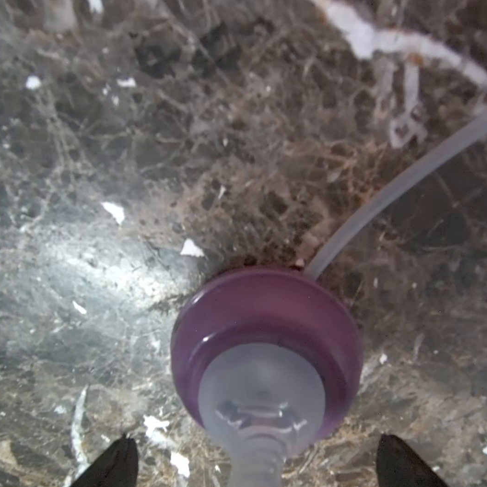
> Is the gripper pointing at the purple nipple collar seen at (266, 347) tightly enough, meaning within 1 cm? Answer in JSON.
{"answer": false}
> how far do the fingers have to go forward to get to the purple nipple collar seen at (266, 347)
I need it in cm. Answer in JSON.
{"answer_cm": 1}
